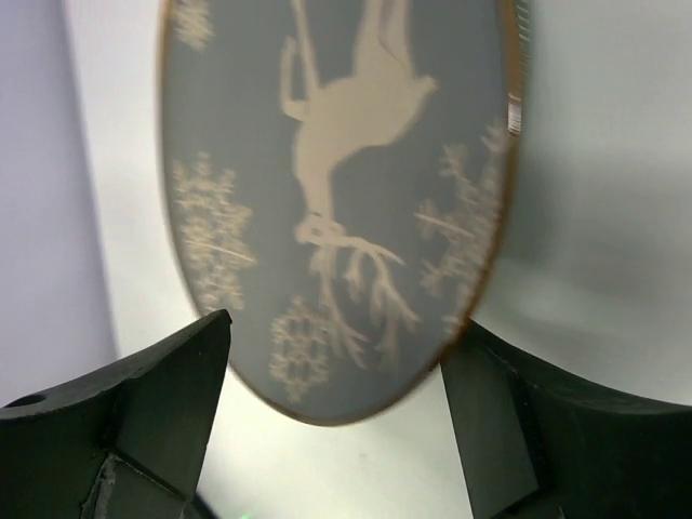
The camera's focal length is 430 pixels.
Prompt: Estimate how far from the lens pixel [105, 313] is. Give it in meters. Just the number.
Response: 0.556

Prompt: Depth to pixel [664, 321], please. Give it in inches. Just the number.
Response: 4.6

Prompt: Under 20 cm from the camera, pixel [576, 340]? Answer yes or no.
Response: Yes

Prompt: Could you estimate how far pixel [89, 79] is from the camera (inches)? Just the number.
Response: 17.2

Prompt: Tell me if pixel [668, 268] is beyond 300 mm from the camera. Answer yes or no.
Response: No

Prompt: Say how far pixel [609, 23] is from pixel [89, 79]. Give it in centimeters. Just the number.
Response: 48.3

